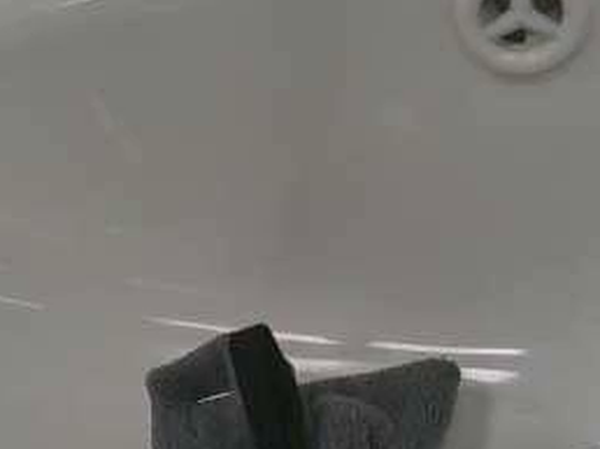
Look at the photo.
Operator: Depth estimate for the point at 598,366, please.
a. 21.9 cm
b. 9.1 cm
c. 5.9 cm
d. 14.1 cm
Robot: a. 21.9 cm
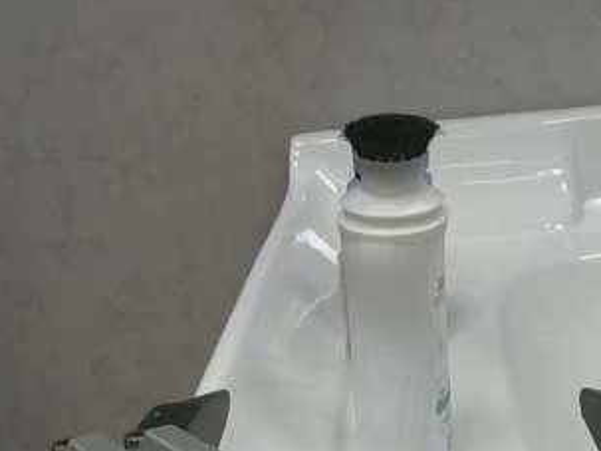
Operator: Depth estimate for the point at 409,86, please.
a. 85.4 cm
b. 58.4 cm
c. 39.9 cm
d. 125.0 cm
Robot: b. 58.4 cm
